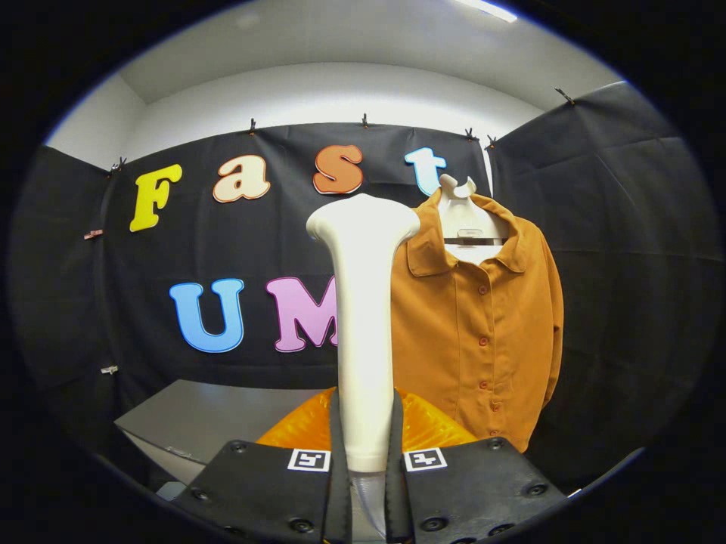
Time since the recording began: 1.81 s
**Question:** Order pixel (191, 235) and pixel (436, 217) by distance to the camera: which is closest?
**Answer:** Pixel (436, 217).

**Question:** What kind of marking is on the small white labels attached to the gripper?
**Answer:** They have black-and-white square patterns that look like printed fiducial markers.

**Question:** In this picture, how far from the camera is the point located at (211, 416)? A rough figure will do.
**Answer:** 0.34 metres.

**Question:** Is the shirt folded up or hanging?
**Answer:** The shirt is hanging up.

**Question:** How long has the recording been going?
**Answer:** 1.81 seconds

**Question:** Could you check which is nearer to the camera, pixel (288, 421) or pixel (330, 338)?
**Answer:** Pixel (288, 421).

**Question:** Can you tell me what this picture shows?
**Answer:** A gripper holds a white-handled object in front of a hanging brown-orange shirt and black cloth with colourful letters on it.

